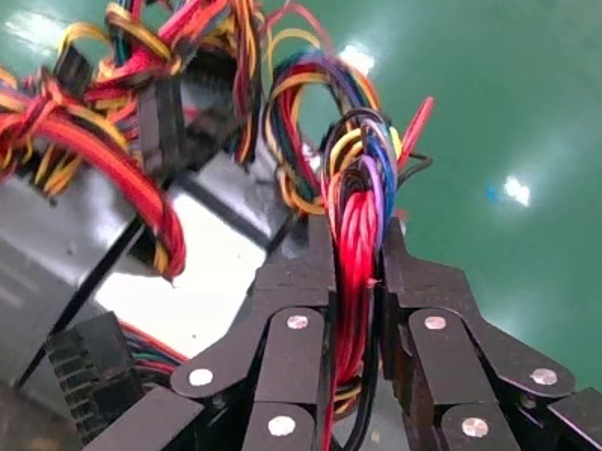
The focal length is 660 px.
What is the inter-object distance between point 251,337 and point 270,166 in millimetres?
295

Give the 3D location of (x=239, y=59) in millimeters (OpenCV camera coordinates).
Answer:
(-39, -104, 414)

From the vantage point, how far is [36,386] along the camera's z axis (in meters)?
0.408

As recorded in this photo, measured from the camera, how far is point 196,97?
0.410m

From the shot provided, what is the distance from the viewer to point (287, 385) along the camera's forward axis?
0.315ft

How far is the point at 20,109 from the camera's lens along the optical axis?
0.941ft

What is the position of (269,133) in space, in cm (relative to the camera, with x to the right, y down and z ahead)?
(-1.9, -5.6, 40.0)

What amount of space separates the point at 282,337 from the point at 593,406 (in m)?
0.048

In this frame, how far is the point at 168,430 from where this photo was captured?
8.9 centimetres

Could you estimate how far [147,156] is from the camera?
309mm

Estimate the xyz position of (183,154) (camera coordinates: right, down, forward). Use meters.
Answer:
(-0.055, -0.033, 0.311)

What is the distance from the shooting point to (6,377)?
1.348ft

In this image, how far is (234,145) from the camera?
41.1 cm

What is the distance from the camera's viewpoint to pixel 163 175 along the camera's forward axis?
0.305m
